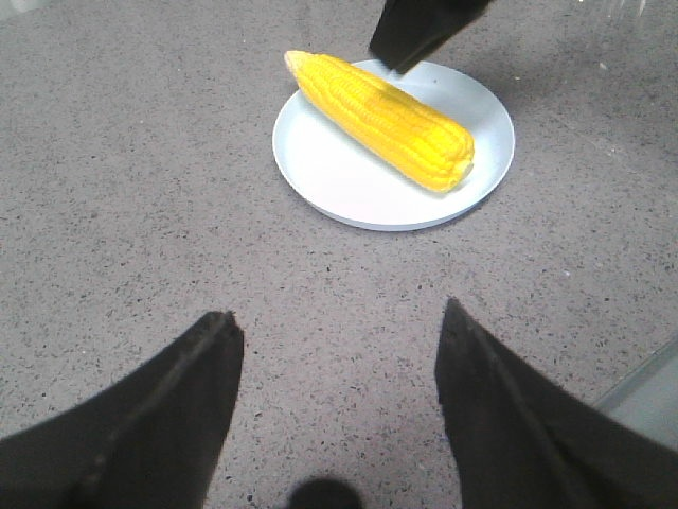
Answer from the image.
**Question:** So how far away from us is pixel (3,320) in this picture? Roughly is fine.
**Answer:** The depth is 34 centimeters.

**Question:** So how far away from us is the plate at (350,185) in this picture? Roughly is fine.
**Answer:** The depth is 39 centimeters.

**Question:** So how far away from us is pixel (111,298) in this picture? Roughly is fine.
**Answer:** The depth is 34 centimeters.

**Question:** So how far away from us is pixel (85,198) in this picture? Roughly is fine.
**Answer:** The depth is 40 centimeters.

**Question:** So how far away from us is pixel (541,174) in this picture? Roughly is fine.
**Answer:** The depth is 39 centimeters.

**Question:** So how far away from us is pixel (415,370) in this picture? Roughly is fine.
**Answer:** The depth is 31 centimeters.

